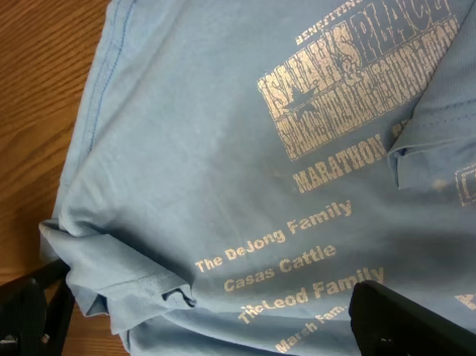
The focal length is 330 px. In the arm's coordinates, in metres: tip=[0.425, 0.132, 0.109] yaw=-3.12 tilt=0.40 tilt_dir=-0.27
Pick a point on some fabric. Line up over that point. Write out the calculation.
Fabric: pixel (293, 167)
Going straight down, the gripper lands at: (271, 179)
Gap right in the picture ≈ 0.012 m
Gap up in the picture ≈ 0.010 m
Picture right, in the arm's axes = (cos(yaw), sin(yaw)) = (cos(-3.12), sin(-3.12)) = (-1.000, -0.022)
Picture up, in the arm's axes = (-sin(yaw), cos(yaw)) = (0.022, -1.000)
Move = gap right * picture right + gap up * picture up = 0.012 * (-1.000, -0.022) + 0.010 * (0.022, -1.000) = (-0.012, -0.010) m
Goal = tip + move = (0.425, 0.132) + (-0.012, -0.010) = (0.413, 0.122) m
Distance to move = sqrt((-0.012)^2 + (-0.010)^2) = 0.016 m
Lined up to begin with (within 0.02 m)? 0.016 < 0.02, so yes
